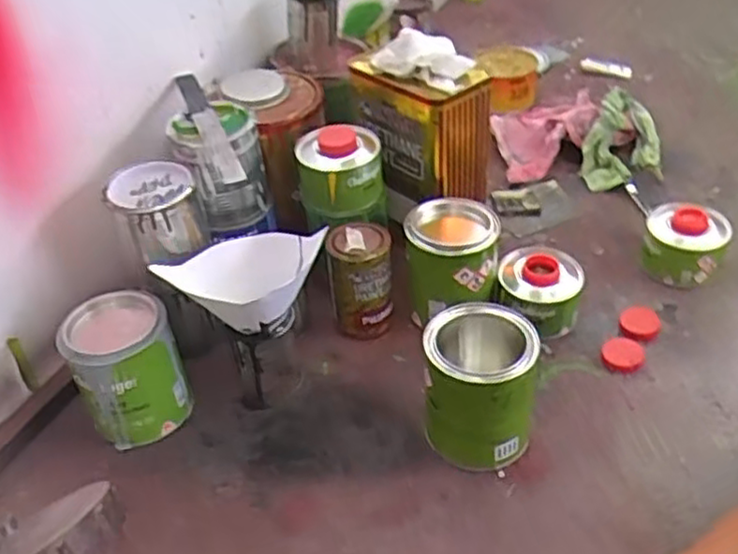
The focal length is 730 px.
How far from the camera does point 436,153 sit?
0.898 meters

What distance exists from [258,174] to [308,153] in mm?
64

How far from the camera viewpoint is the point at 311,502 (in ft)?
2.390

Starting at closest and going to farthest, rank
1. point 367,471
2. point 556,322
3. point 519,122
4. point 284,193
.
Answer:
point 367,471 → point 556,322 → point 284,193 → point 519,122

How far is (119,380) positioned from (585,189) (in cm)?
75.7

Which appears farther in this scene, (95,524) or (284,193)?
(284,193)

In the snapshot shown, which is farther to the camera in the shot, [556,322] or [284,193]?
[284,193]

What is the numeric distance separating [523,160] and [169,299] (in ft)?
2.143

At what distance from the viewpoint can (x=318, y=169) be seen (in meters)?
0.858

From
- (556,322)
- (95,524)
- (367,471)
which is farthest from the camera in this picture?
(556,322)

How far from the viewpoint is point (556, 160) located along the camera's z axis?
3.853ft

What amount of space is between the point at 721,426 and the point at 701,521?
0.422 feet

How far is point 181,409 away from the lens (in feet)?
2.666

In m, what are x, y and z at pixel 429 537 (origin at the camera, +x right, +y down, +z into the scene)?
(0.057, 0.246, 0.692)

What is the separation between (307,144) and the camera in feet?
2.947

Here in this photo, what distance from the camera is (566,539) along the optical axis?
68.5 cm

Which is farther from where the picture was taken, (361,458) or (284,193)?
(284,193)

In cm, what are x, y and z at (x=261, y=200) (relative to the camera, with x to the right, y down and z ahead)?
(-13.2, -9.4, 90.0)

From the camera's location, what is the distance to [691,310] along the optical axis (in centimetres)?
91.1

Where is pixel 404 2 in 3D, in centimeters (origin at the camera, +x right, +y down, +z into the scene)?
(6.6, -51.5, 137.2)

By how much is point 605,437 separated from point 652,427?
5.5cm

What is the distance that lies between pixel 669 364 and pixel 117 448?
0.626 meters

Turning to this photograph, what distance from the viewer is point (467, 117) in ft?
2.975
